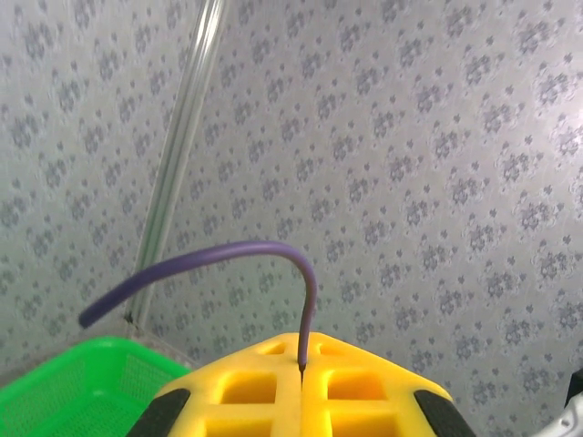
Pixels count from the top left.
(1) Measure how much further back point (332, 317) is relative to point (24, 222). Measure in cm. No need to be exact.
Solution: 16
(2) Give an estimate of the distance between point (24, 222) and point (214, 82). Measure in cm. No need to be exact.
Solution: 45
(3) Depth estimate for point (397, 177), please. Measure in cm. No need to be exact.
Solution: 66
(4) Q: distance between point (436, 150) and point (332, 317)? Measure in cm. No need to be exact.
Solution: 38
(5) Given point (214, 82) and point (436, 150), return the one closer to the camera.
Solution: point (436, 150)
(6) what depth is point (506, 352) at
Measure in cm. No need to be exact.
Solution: 62
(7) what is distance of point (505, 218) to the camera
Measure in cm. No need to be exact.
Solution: 60
